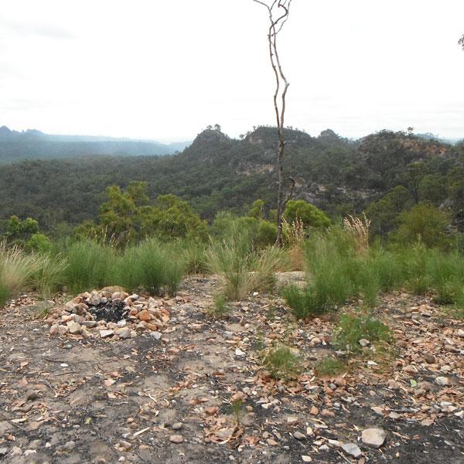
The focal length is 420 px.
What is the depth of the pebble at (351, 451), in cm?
202.5
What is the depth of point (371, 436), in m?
2.100
